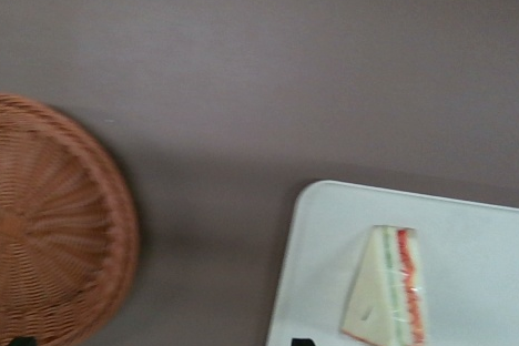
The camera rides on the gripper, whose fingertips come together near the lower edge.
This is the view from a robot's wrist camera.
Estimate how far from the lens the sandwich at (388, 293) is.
46.1 centimetres.
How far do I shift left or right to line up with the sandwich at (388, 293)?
Right: 21.7 centimetres.
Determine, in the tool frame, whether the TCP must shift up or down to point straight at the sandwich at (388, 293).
Down.
